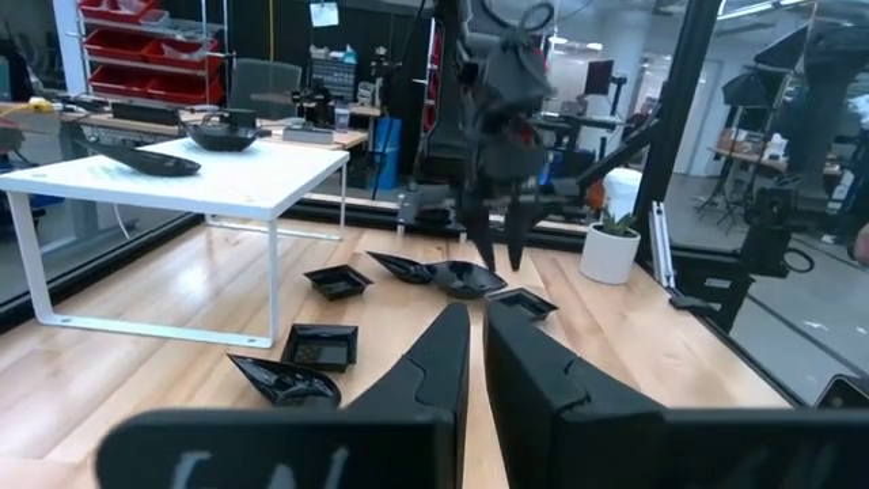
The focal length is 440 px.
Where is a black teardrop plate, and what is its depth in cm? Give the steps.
Location: (293, 386)
Endpoints: (248, 379), (340, 394)
Size in the image = √((340 - 248)² + (394 - 379)²) = 93 px
Real size ≈ 7.0 cm
Depth = focal length · real size / size in the image = 440 · 7.0 / 93 = 33.1 cm
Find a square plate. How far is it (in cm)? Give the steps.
Location: (321, 344)
Endpoints: (285, 345), (355, 349)
Size in the image = √((355 - 285)² + (349 - 345)²) = 70 px
Real size ≈ 6.1 cm
Depth = focal length · real size / size in the image = 440 · 6.1 / 70 = 38.3 cm
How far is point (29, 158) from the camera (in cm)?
209.1
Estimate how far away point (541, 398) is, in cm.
6.5
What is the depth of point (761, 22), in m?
3.31
